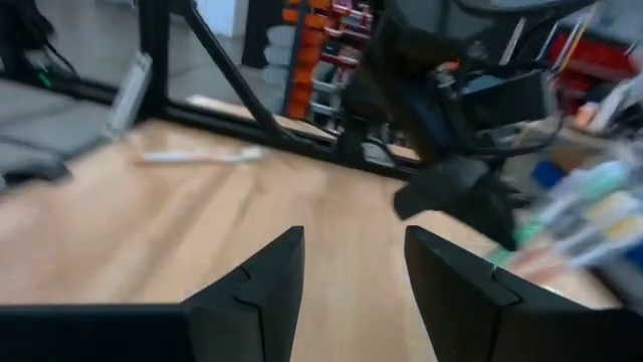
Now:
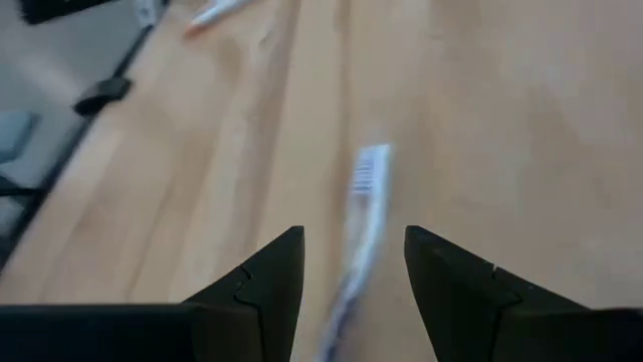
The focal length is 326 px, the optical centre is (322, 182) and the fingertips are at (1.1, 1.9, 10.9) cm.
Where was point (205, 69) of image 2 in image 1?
[134, 193]
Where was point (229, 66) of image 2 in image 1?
[153, 199]
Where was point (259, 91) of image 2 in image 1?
[168, 225]
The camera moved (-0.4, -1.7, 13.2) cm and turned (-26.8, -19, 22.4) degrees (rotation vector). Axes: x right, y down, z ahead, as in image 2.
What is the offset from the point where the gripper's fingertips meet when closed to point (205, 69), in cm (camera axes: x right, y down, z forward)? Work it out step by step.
Match in image 1: (134, 193)
Lens distortion: small
Without the rotation = (134, 193) rotated by (26.8, 19, -22.4) degrees = (240, 91)
Disparity in x = 240 - 205 = 35 px
Pixels from centre = 240 - 322 = -82 px
Depth = (focal length * move right - pixels from centre * move ahead) / disparity = (326 * (-0.4) - (-82) * 13.2) / 35 = (-130.4 - (-1082.4)) / 35 = 952 / 35 = 27.2 cm
Right of the camera ~ -9.9 cm
Down from the camera ~ -9.5 cm
From the fingertips = (right, down, depth) - fingertips = (-9.9, -9.5, 27.2) - (1.1, 1.9, 10.9) = (-11.0, -11.4, 16.3) cm
If I closed now, would that point be between the fingertips? no
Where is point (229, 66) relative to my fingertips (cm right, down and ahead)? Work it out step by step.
Match in image 1: (153, 199)
Lens distortion: small
Without the rotation = (153, 199) rotated by (26.8, 19, -22.4) degrees = (257, 89)
Disparity in x = 257 - 229 = 28 px
Pixels from centre = 257 - 322 = -65 px
Depth = (focal length * move right - pixels from centre * move ahead) / disparity = (326 * (-0.4) - (-65) * 13.2) / 28 = (-130.4 - (-858)) / 28 = 727.6 / 28 = 26.0 cm
Right of the camera = (x - centre x) * depth / focal length = (229 - 322) * 26.0 / 326 = -7.4 cm
Down from the camera = (y - centre y) * depth / focal length = (66 - 182) * 26.0 / 326 = -9.3 cm
From the fingertips = (right, down, depth) - fingertips = (-7.4, -9.3, 26.0) - (1.1, 1.9, 10.9) = (-8.5, -11.2, 15.1) cm
If I closed now, would that point be between the fingertips? no
